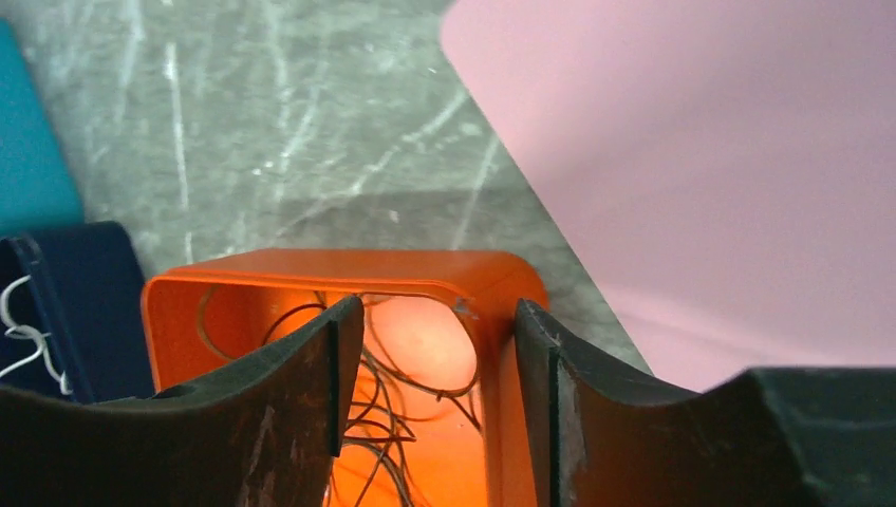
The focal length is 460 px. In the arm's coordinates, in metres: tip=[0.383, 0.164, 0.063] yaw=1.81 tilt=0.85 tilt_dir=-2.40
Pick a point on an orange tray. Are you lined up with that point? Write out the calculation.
Orange tray: at (225, 303)
Spot straight below the gripper: (499, 280)
Offset right in the image ≈ -0.154 m
Offset up in the image ≈ -0.026 m
Image right, in the arm's axes = (cos(yaw), sin(yaw)) = (cos(1.81), sin(1.81)) = (-0.237, 0.972)
Image up, in the arm's axes = (-sin(yaw), cos(yaw)) = (-0.972, -0.237)
Move = offset right × image right + offset up × image up = -0.154 × (-0.237, 0.972) + (-0.026) × (-0.972, -0.237) = (0.062, -0.144) m
Goal = tip + move = (0.383, 0.164) + (0.062, -0.144) = (0.445, 0.020) m
Length of the move = √(0.062² + (-0.144)²) = 0.157 m
Lined up (within 0.02 m)? 0.157 ≥ 0.02, so no
